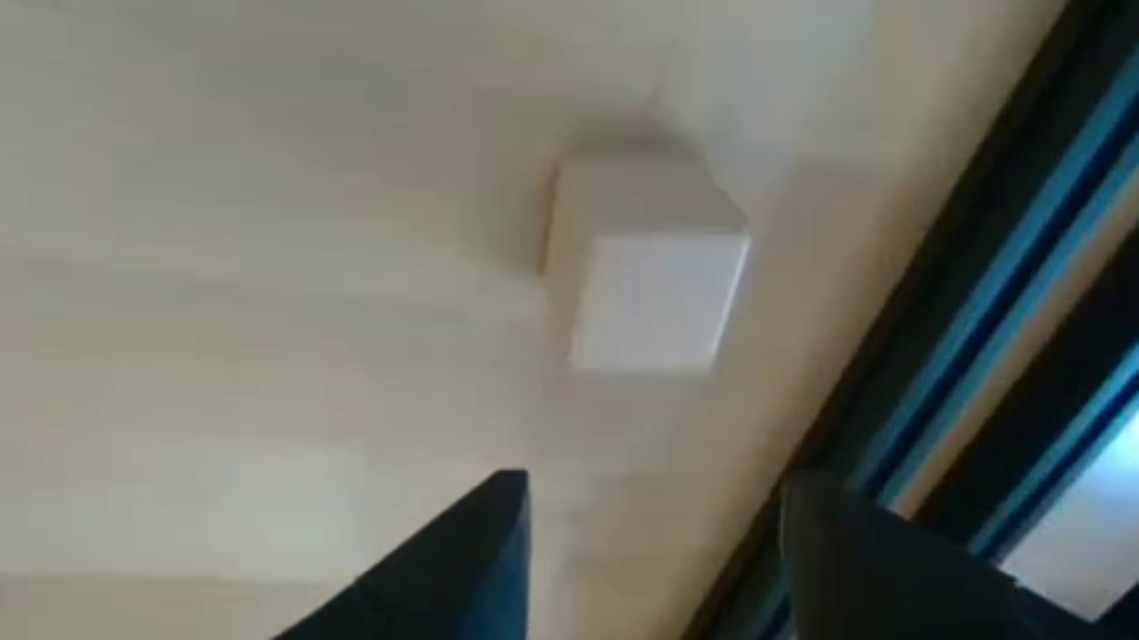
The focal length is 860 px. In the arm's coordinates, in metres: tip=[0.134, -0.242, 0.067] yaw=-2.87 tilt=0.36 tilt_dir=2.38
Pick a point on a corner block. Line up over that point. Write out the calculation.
Corner block: at (649, 264)
Spot straight below the gripper: (580, 294)
Offset right in the picture ≈ 0.012 m
Offset up in the picture ≈ 0.006 m
Picture right, in the arm's axes = (cos(yaw), sin(yaw)) = (cos(-2.87), sin(-2.87)) = (-0.963, -0.268)
Picture up, in the arm's axes = (-sin(yaw), cos(yaw)) = (0.268, -0.963)
Move = offset right × picture right + offset up × picture up = 0.012 × (-0.963, -0.268) + 0.006 × (0.268, -0.963) = (-0.010, -0.009) m
Target = tip + move = (0.134, -0.242) + (-0.010, -0.009) = (0.124, -0.251) m
Distance to move = √((-0.010)² + (-0.009)²) = 0.013 m
Lined up already (within 0.02 m)? 0.013 < 0.02, so yes
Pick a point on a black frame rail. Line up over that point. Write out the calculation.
Black frame rail: at (1004, 314)
Spot straight below the gripper: (580, 294)
Offset right in the picture ≈ 0.097 m
Offset up in the picture ≈ -0.023 m
Picture right, in the arm's axes = (cos(yaw), sin(yaw)) = (cos(-2.87), sin(-2.87)) = (-0.963, -0.268)
Picture up, in the arm's axes = (-sin(yaw), cos(yaw)) = (0.268, -0.963)
Move = offset right × picture right + offset up × picture up = 0.097 × (-0.963, -0.268) + (-0.023) × (0.268, -0.963) = (-0.100, -0.004) m
Target = tip + move = (0.134, -0.242) + (-0.100, -0.004) = (0.034, -0.246) m
Distance to move = √((-0.100)² + (-0.004)²) = 0.100 m
Lined up already (within 0.02 m)? 0.100 ≥ 0.02, so no
